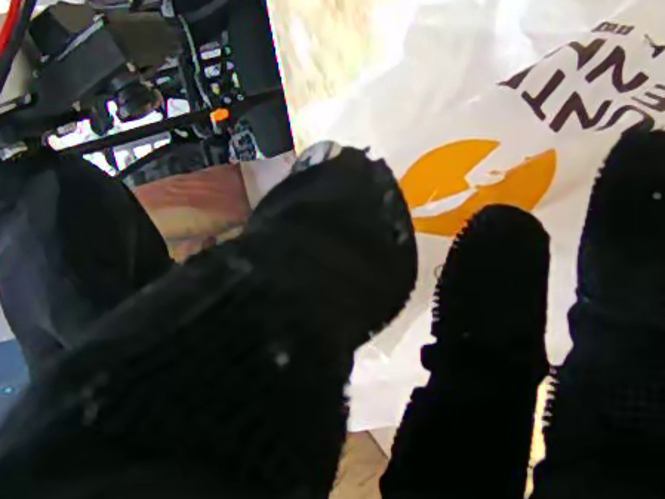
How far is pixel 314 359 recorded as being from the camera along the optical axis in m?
0.074

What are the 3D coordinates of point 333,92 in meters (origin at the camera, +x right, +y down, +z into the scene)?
(0.002, -0.134, 0.685)

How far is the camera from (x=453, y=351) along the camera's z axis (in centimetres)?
12.8

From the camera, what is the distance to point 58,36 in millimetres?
288

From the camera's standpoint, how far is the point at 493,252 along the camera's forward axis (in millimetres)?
130

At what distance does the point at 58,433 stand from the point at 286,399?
1.9 centimetres

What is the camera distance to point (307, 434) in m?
0.071

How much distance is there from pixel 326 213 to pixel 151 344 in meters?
0.028

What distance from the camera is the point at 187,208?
1.215 meters

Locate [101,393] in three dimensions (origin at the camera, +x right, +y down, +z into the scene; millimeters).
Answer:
(-18, 11, 65)

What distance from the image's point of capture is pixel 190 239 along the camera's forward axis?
1140 millimetres

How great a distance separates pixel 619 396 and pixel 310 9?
2.023ft

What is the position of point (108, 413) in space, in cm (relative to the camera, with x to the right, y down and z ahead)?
(-1.7, 1.3, 6.4)

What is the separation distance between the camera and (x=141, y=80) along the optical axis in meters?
0.288

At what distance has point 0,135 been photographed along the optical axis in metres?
0.294
